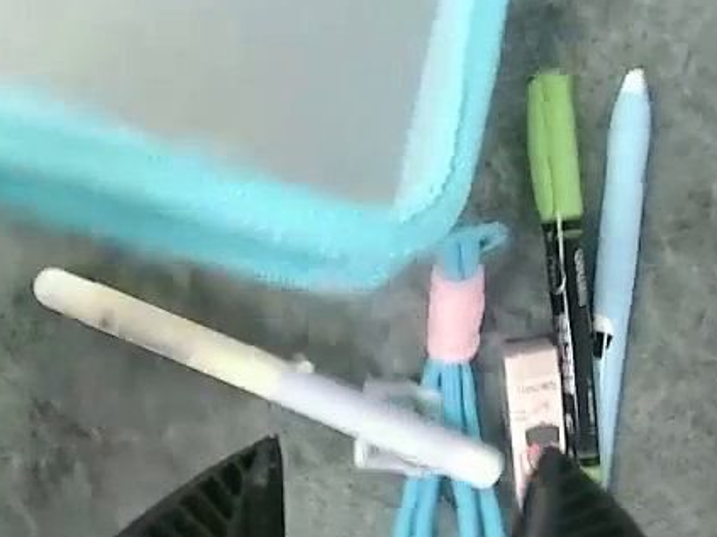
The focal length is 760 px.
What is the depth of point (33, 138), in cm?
16.2
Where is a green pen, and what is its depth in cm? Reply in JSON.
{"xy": [558, 226], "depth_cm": 21.7}
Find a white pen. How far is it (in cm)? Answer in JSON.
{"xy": [251, 371], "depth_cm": 22.8}
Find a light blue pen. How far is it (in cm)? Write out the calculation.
Pixel: (621, 261)
Opposite edges: (600, 435), (636, 69)
Span in pixels = sqrt((636 - 600)^2 + (435 - 69)^2) = 368 px
True span: about 10.5 cm
Distance from the camera = focal length * true span / span in pixels = 760 * 10.5 / 368 = 21.7 cm
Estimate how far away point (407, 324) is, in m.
0.231
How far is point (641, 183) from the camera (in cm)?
21.9
